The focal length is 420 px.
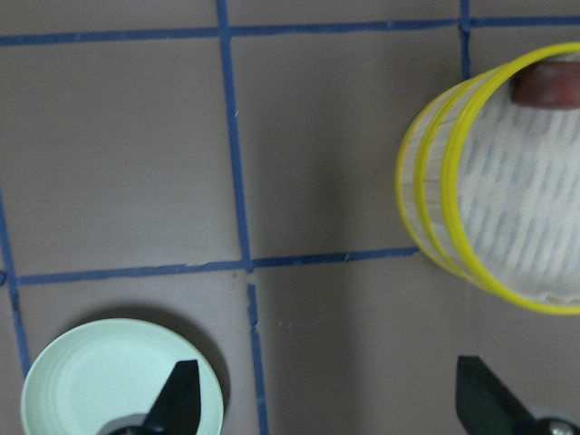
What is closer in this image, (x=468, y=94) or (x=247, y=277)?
(x=468, y=94)

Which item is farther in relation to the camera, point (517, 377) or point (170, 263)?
point (517, 377)

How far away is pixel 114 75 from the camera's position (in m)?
0.415

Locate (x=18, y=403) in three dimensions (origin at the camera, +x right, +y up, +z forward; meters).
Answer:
(-0.293, -0.197, 0.447)

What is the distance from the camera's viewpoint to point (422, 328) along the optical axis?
1.524 ft

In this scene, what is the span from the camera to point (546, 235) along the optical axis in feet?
1.220

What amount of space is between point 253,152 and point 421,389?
322mm

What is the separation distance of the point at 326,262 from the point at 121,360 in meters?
0.241

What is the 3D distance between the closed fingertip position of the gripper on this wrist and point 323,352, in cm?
31.4

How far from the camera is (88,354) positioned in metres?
0.441

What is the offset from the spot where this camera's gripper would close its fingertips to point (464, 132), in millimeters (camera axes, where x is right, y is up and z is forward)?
(122, 125, 168)

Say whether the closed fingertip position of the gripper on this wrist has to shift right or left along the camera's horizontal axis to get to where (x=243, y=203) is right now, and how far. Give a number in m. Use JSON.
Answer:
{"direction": "left", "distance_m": 0.064}

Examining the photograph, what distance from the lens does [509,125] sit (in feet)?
1.174

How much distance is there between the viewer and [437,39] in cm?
43.2

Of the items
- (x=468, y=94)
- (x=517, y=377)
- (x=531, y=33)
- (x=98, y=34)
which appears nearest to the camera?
(x=468, y=94)

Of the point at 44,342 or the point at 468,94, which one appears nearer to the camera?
the point at 468,94

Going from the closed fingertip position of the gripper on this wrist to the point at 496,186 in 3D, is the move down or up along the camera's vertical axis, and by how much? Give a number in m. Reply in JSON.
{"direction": "up", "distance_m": 0.086}

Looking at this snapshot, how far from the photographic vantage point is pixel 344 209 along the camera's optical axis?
1.461ft

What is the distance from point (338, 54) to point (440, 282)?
0.265 metres

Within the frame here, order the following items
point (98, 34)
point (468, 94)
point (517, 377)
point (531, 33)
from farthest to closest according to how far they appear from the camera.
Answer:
1. point (517, 377)
2. point (531, 33)
3. point (98, 34)
4. point (468, 94)

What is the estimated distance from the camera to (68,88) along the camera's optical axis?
41.4cm

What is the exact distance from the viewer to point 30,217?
425 mm

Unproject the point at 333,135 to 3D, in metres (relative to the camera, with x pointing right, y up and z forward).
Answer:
(0.043, 0.087, 0.436)

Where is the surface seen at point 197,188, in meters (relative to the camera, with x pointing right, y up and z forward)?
(-0.098, 0.032, 0.433)

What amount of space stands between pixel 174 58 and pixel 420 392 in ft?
1.457

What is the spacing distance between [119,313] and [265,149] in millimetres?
230

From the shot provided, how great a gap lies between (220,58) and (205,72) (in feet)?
0.067
